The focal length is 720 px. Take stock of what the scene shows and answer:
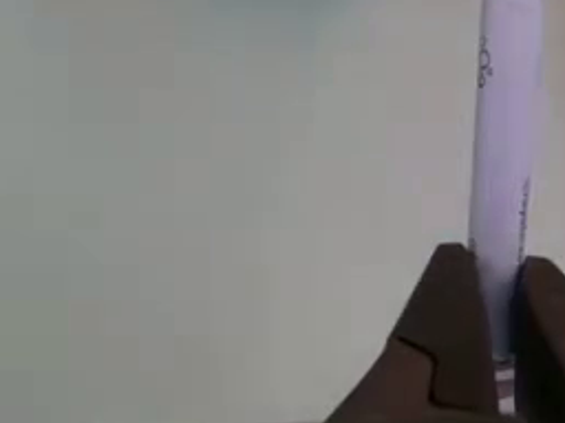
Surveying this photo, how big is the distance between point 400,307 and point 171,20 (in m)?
0.18

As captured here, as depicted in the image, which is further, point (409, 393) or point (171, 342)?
point (171, 342)

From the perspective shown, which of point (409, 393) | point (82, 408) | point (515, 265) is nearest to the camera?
point (409, 393)

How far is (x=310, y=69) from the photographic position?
36.6 centimetres

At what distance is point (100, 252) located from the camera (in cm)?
34.6

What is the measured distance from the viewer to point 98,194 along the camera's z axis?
1.155 feet

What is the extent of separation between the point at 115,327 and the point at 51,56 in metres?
0.13

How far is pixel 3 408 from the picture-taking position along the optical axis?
13.07 inches

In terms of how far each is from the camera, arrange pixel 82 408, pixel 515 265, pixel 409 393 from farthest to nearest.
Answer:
pixel 82 408 → pixel 515 265 → pixel 409 393

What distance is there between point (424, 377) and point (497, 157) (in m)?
0.04

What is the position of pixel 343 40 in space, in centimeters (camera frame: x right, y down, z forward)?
(3.2, -9.0, 37.0)

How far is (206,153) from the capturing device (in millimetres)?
357

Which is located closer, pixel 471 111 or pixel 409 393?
pixel 409 393

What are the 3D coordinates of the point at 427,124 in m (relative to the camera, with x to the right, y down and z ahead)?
(0.075, -0.045, 0.361)

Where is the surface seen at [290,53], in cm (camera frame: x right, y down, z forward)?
(0.5, -8.1, 36.8)

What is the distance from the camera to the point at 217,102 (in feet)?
1.19

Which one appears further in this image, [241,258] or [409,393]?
[241,258]

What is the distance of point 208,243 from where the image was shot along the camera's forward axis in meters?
0.35

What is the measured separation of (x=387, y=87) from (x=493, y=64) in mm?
277

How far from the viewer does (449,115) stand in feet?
1.19

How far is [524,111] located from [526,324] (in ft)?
0.10

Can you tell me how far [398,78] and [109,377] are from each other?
19.7cm

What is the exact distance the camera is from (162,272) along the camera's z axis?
34.4 centimetres
